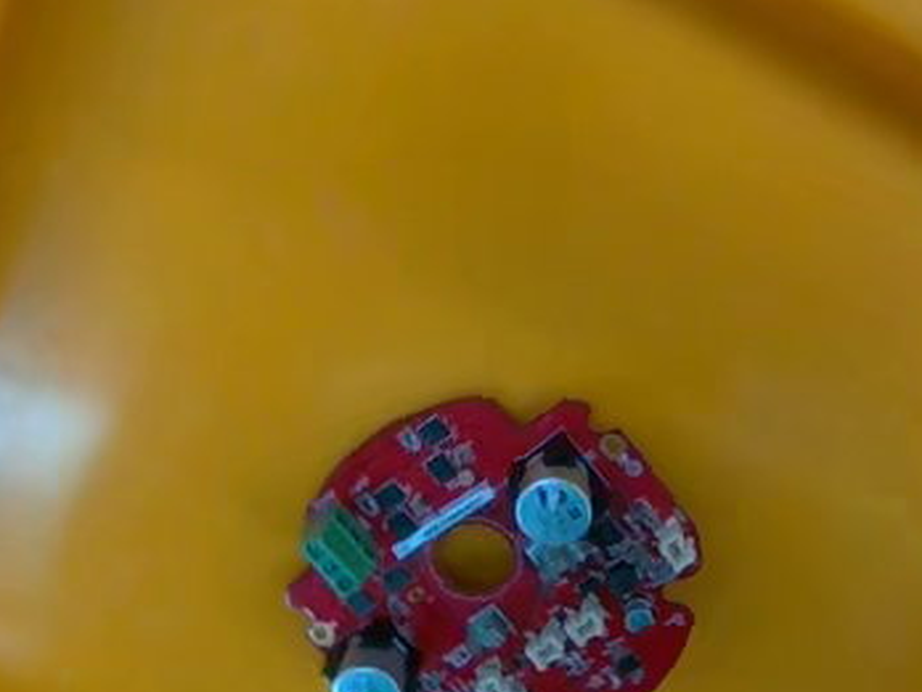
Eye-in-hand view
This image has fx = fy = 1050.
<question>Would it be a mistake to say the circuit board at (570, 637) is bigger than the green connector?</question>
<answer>no</answer>
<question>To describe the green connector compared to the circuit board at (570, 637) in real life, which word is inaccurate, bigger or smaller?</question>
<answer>bigger</answer>
